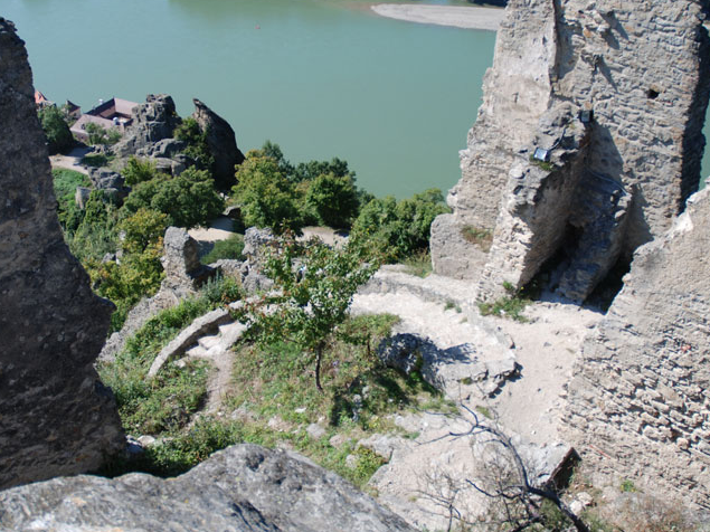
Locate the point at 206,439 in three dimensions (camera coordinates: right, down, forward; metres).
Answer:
(-1.30, 1.51, 6.40)

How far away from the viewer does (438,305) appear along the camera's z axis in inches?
366

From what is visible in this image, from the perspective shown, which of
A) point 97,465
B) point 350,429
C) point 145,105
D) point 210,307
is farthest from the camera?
point 145,105

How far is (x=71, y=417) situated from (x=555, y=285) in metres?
5.89

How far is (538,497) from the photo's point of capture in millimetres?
5517

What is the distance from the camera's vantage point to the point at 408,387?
761cm

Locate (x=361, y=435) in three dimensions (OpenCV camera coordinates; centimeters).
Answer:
(6, 159, 697)

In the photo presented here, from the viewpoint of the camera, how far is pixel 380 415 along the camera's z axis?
23.7 ft

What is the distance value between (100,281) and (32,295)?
32.8 feet

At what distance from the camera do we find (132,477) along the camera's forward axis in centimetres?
299

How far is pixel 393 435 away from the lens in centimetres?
689

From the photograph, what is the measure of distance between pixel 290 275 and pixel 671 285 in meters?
3.59

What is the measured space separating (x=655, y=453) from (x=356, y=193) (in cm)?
1753

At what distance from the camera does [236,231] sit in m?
23.3

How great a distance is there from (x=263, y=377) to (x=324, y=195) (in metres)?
13.7

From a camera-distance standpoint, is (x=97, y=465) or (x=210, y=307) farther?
(x=210, y=307)

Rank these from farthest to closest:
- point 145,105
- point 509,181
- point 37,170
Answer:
1. point 145,105
2. point 509,181
3. point 37,170

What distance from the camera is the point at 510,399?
7342 mm

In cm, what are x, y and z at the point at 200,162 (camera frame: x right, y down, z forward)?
(-593, -398, 2782)

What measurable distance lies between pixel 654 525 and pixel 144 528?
163 inches

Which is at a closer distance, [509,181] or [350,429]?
[350,429]

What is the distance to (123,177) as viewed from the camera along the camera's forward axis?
26100 millimetres

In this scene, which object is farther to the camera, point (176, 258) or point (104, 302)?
point (176, 258)
